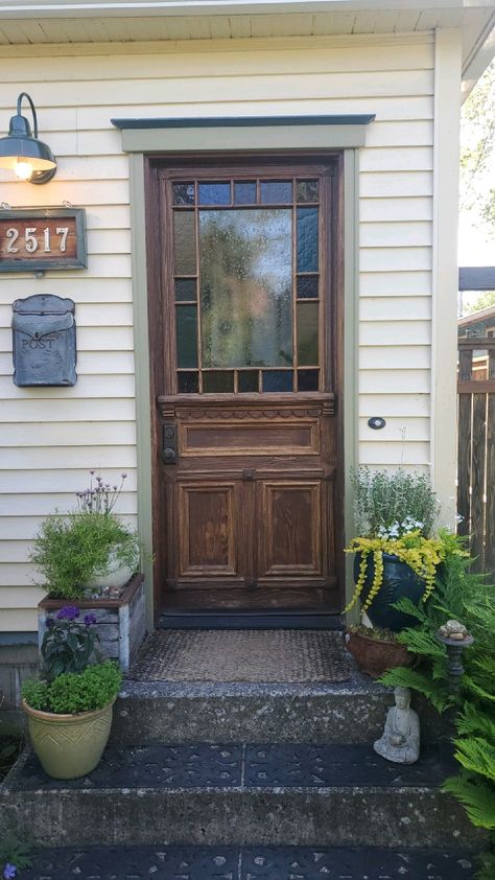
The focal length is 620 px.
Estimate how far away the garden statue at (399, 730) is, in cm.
257.2
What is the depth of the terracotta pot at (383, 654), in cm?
277.3
